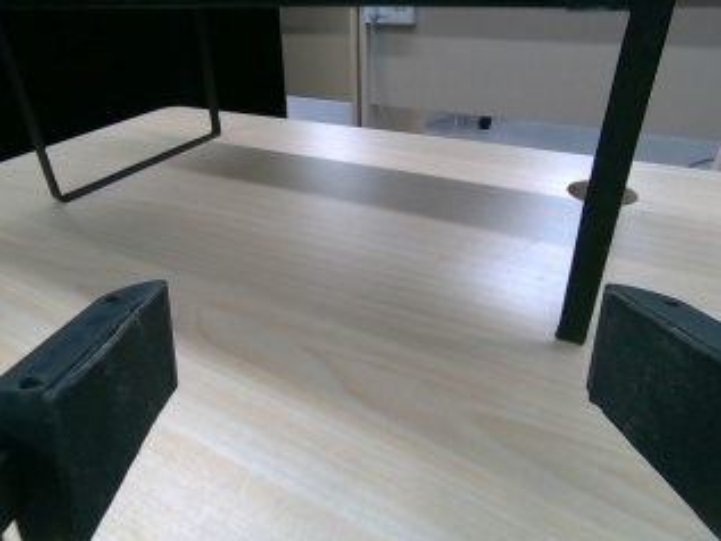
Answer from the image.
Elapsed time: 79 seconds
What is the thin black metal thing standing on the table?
It is a raised stand or shelf with thin metal legs.

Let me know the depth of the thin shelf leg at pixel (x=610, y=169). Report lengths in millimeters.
199 mm, roughly.

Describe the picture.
A gripper's two dark fingers reach over a pale tabletop toward a black metal-legged stand, with a wall and floor in the background.

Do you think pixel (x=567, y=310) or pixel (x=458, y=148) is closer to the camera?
Pixel (x=567, y=310) is in front.

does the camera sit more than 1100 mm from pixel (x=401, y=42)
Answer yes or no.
yes

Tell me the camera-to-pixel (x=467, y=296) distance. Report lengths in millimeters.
I'd say 288 mm.

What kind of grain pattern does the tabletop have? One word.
Wood

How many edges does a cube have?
Twelve edges

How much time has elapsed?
79 seconds have elapsed.

